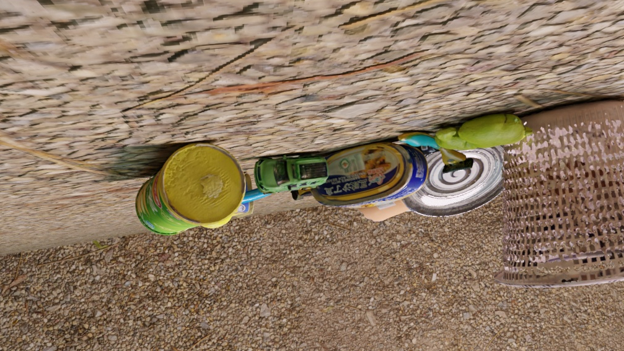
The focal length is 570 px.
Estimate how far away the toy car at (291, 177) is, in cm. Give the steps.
Edges: (254, 176), (327, 171)
True size across the view ≈ 8.6 cm
Apparent size = √((327 - 254)² + (176 - 171)²) = 73 px
Depth = focal length · true size / apparent size = 570 · 8.6 / 73 = 67.2 cm
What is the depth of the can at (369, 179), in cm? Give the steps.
Edges: (311, 189), (425, 179)
True size across the view ≈ 14.3 cm
Apparent size = √((425 - 311)² + (189 - 179)²) = 114 px
Depth = focal length · true size / apparent size = 570 · 14.3 / 114 = 71.5 cm
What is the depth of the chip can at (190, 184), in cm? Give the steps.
Edges: (139, 190), (245, 190)
True size across the view ≈ 10.8 cm
Apparent size = 245 - 139 = 106 px
Depth = focal length · true size / apparent size = 570 · 10.8 / 106 = 58.1 cm
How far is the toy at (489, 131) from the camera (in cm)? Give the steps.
Edges: (436, 142), (528, 128)
True size across the view ≈ 10.3 cm
Apparent size = √((528 - 436)² + (142 - 128)²) = 93 px
Depth = focal length · true size / apparent size = 570 · 10.3 / 93 = 63.1 cm
